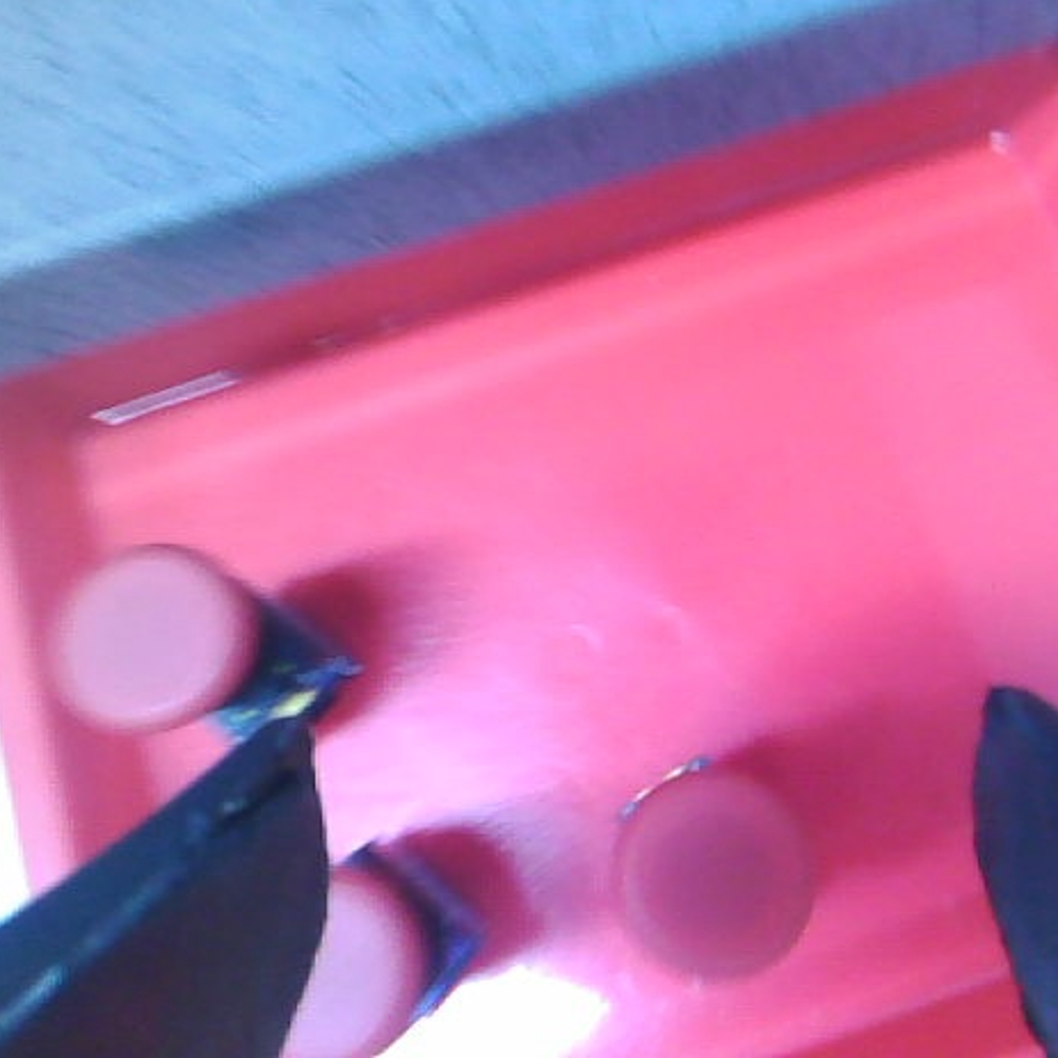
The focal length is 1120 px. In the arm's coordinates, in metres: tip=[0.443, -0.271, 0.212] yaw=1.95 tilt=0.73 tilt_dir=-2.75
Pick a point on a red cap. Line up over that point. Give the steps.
Red cap: at (154, 645)
Spot straight below the gripper: (674, 851)
Gap right in the picture ~ -0.104 m
Gap up in the picture ~ 0.042 m
Picture right, in the arm's axes = (cos(yaw), sin(yaw)) = (cos(1.95), sin(1.95)) = (-0.370, 0.929)
Picture up, in the arm's axes = (-sin(yaw), cos(yaw)) = (-0.929, -0.370)
Move = gap right * picture right + gap up * picture up = -0.104 * (-0.370, 0.929) + 0.042 * (-0.929, -0.370) = (-0.001, -0.112) m
Goal = tip + move = (0.443, -0.271) + (-0.001, -0.112) = (0.442, -0.383) m
Distance to move = sqrt((-0.001)**2 + (-0.112)**2) = 0.112 m
Lined up before the move (within 0.02 m)? 0.112 >= 0.02, so no
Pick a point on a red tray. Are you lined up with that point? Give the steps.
Red tray: at (652, 474)
Spot straight below the gripper: (674, 851)
Gap right in the picture ~ -0.003 m
Gap up in the picture ~ 0.103 m
Picture right, in the arm's axes = (cos(yaw), sin(yaw)) = (cos(1.95), sin(1.95)) = (-0.370, 0.929)
Picture up, in the arm's axes = (-sin(yaw), cos(yaw)) = (-0.929, -0.370)
Move = gap right * picture right + gap up * picture up = -0.003 * (-0.370, 0.929) + 0.103 * (-0.929, -0.370) = (-0.095, -0.041) m
Goal = tip + move = (0.443, -0.271) + (-0.095, -0.041) = (0.348, -0.312) m
Distance to move = sqrt((-0.095)**2 + (-0.041)**2) = 0.103 m
Lined up (within 0.02 m)? 0.103 >= 0.02, so no
